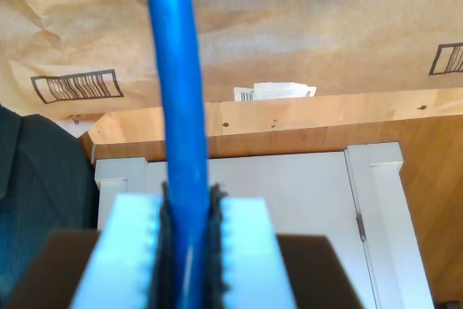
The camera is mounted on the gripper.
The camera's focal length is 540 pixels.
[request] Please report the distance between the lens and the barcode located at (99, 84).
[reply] Estimated at 47.4 centimetres.
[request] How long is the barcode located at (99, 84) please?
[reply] It comes to about 7.2 centimetres.
